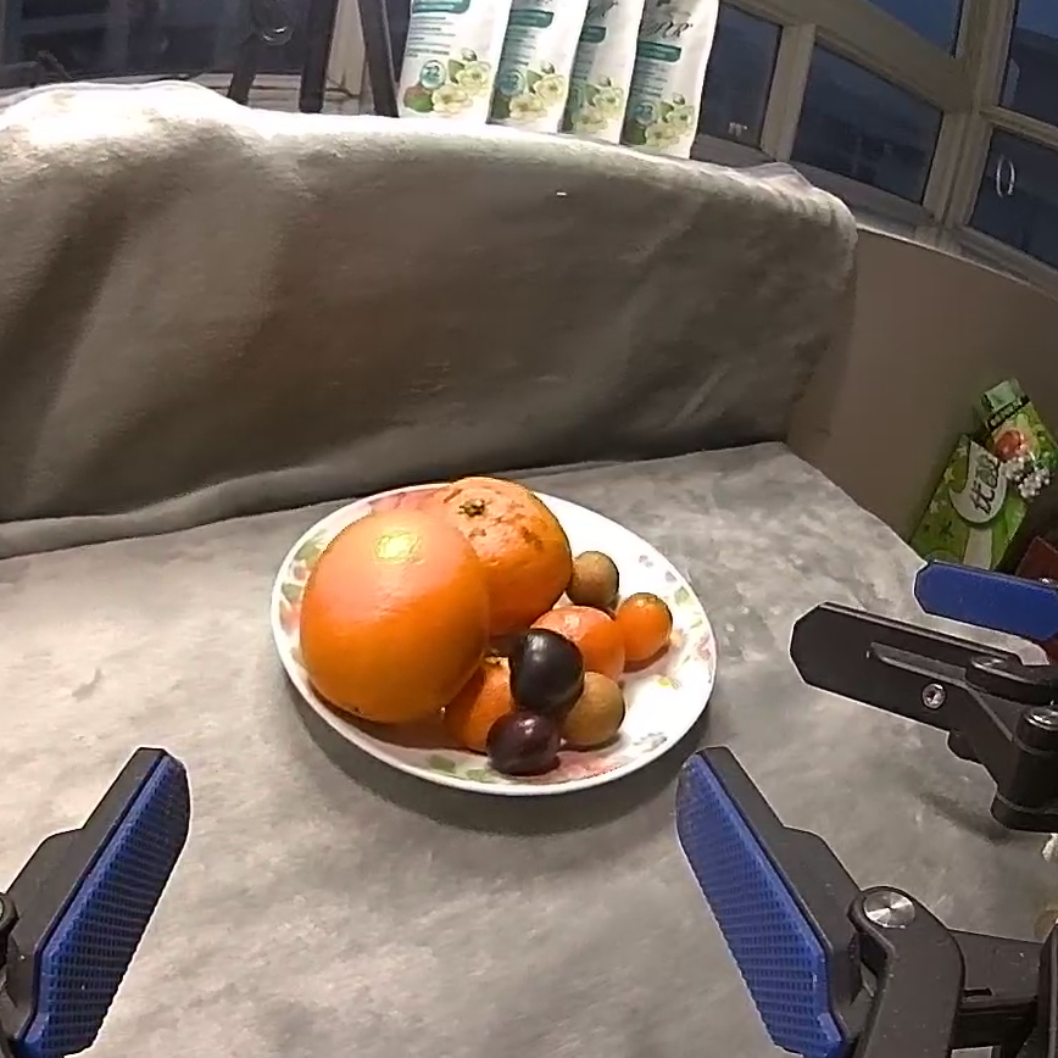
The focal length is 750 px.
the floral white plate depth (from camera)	27.7 cm.
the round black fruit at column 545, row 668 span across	2.6 cm.
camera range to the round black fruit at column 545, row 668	24.0 cm.
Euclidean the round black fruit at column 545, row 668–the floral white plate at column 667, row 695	6.8 cm.
